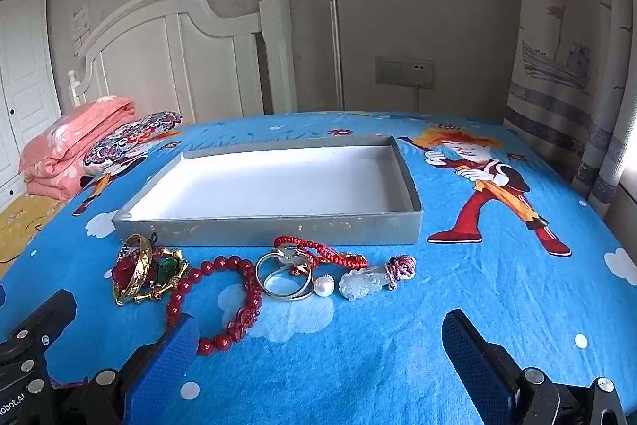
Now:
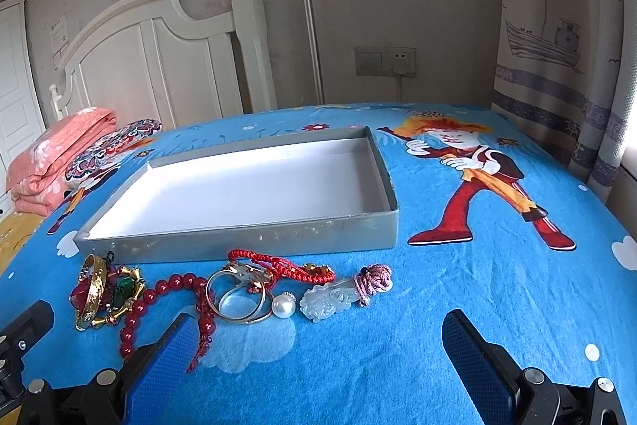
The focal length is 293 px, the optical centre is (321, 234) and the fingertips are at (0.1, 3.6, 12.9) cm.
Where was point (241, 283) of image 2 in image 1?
[285, 266]
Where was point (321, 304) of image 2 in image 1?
[358, 285]
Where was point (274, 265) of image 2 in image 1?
[319, 250]
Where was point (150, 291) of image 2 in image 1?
[195, 270]
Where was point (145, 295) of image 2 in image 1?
[190, 274]
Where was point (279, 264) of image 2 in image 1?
[323, 250]
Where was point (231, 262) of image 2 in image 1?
[276, 247]
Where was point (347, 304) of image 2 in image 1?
[378, 287]
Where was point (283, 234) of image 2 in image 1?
[320, 226]
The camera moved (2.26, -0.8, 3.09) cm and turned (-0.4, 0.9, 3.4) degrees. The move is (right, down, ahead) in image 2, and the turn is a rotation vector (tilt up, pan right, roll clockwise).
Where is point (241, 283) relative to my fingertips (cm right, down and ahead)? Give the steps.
Match in image 1: (285, 266)
Lens distortion: small
Corrected for the turn = (285, 266) rotated by (0.4, -0.9, -3.4) degrees = (282, 266)
Parallax in x = 282 − 241 = 41 px
Pixels from centre = 282 − 321 = -39 px
Depth = (focal length × move right − pixels from centre × move ahead) / parallax = (293 × 2.26 − (-39) × 3.09) / 41 = (662.18 − (-120.51)) / 41 = 782.69 / 41 = 19.1 cm
Right of the camera ≈ -5.4 cm
Down from the camera ≈ 3.3 cm
Offset = (right, down, depth) − fingertips = (-5.4, 3.3, 19.1) − (0.1, 3.6, 12.9) = (-5.5, -0.3, 6.2) cm
Would the fingertips close on that exact spot? no
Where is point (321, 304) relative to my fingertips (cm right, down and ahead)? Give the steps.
Match in image 1: (358, 285)
Lens distortion: small
Corrected for the turn = (358, 285) rotated by (0.4, -0.9, -3.4) degrees = (356, 281)
Parallax in x = 356 − 321 = 35 px
Pixels from centre = 356 − 321 = 35 px
Depth = (focal length × move right − pixels from centre × move ahead) / parallax = (293 × 2.26 − 35 × 3.09) / 35 = (662.18 − 108.15) / 35 = 554.03 / 35 = 15.8 cm
Right of the camera = (x − centre x) × depth / focal length = (321 − 321) × 15.8 / 293 = 0.0 cm
Down from the camera = (y − centre y) × depth / focal length = (304 − 234) × 15.8 / 293 = 3.8 cm
Offset = (right, down, depth) − fingertips = (0.0, 3.8, 15.8) − (0.1, 3.6, 12.9) = (-0.1, 0.2, 2.9) cm
Would the fingertips close on that exact spot? no
